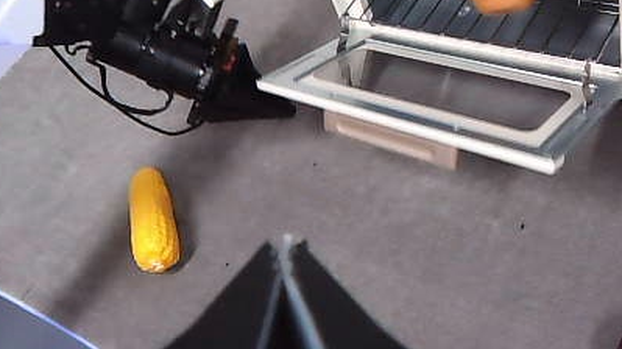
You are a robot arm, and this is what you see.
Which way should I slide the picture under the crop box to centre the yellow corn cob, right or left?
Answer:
Right
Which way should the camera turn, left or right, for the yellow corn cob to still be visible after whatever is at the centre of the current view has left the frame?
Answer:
Left
